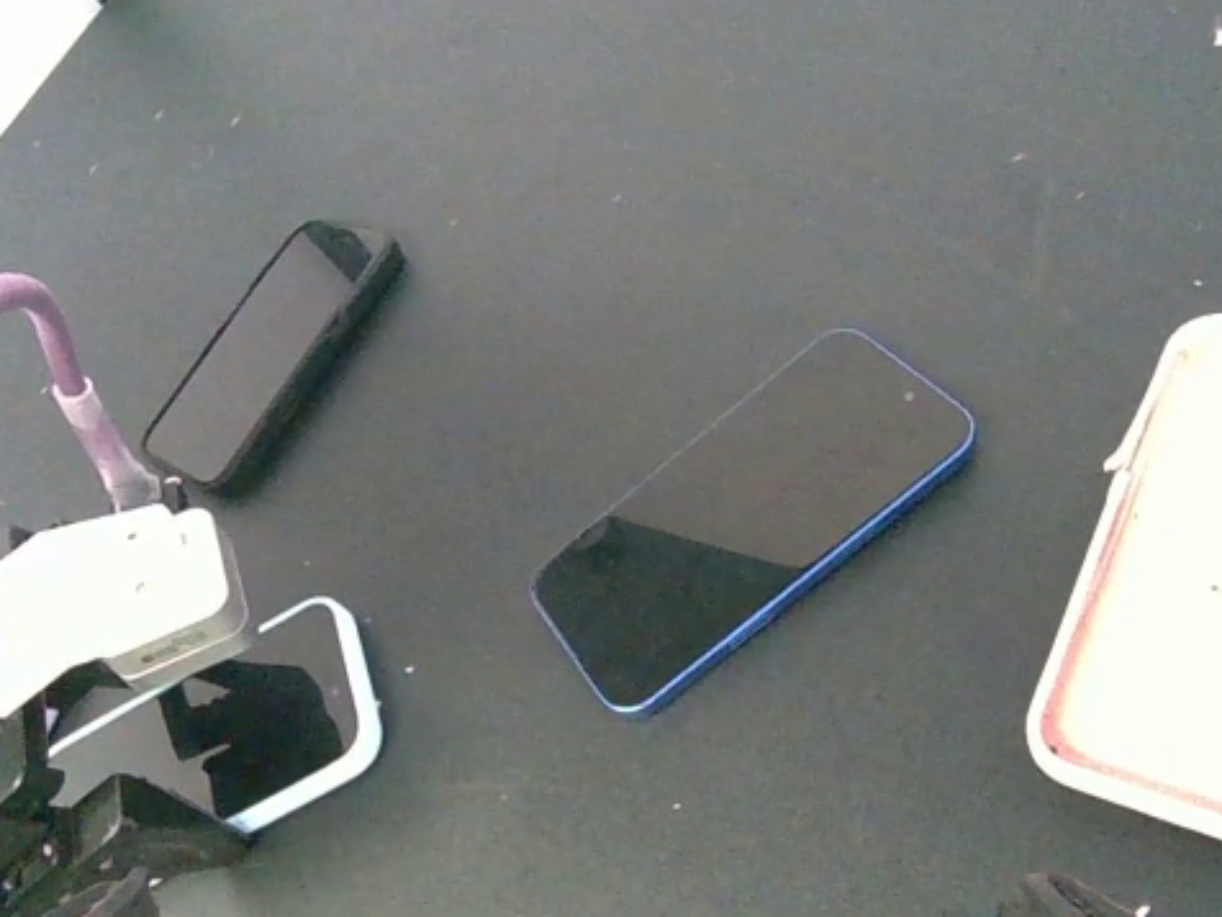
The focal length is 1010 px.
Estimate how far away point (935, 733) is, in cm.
28.3
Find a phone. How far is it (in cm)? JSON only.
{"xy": [833, 450], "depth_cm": 33.2}
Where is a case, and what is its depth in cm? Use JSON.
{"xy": [1210, 697], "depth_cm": 25.5}
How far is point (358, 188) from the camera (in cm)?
52.7
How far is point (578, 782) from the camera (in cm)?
32.1
